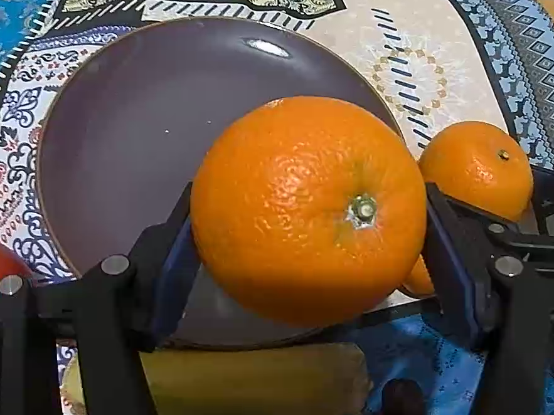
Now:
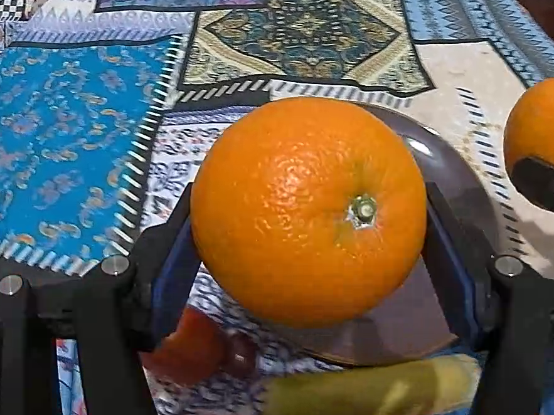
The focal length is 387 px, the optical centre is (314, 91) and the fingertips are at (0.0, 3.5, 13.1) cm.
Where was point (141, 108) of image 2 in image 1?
[16, 39]
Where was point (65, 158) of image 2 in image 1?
out of view
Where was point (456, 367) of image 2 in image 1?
[334, 360]
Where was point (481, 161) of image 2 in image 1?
[396, 92]
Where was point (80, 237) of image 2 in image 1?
out of view
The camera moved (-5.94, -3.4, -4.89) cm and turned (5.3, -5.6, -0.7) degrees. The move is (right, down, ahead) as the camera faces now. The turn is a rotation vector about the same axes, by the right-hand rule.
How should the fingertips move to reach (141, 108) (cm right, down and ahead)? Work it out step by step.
Match in image 1: (16, 39)
Lens distortion: too large to triangulate
Depth by eye ≈ 30.3 cm
Right of the camera ≈ -14.6 cm
Down from the camera ≈ 1.5 cm
From the fingertips = (right, down, depth) - fingertips = (-14.6, 1.5, 30.3) - (0.0, 3.5, 13.1) = (-14.6, -2.0, 17.2) cm
Between the fingers? no
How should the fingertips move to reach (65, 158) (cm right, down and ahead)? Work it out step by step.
Match in image 1: out of view, so can't triangulate
Depth by eye ≈ 24.5 cm
Right of the camera ≈ -18.8 cm
Down from the camera ≈ 5.1 cm
From the fingertips = (right, down, depth) - fingertips = (-18.8, 5.1, 24.5) - (0.0, 3.5, 13.1) = (-18.8, 1.6, 11.4) cm
Between the fingers? no
